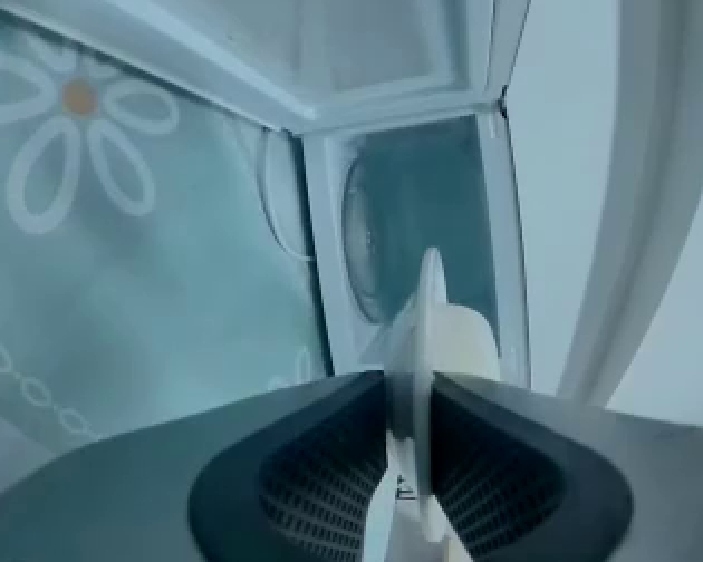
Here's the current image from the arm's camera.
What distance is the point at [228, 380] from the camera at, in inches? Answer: 11.4 in
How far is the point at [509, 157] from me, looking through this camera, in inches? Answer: 12.1 in
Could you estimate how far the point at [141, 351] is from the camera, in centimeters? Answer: 21.2 cm
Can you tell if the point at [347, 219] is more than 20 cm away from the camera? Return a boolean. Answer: true
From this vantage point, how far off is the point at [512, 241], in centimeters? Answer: 33.0 cm
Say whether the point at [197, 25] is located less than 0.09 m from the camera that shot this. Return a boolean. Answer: false
